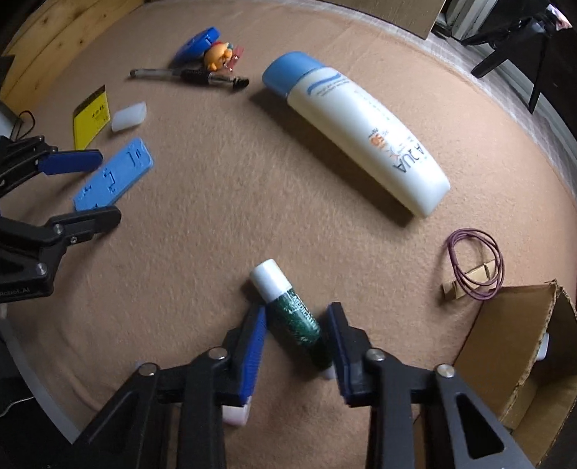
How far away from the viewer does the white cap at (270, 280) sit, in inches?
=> about 4 inches
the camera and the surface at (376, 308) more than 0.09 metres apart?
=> yes
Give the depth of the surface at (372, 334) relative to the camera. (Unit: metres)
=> about 0.12 metres
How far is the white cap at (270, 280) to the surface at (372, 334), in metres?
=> about 0.07 metres
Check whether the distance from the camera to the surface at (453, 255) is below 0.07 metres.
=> no
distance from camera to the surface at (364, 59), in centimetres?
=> about 17 centimetres
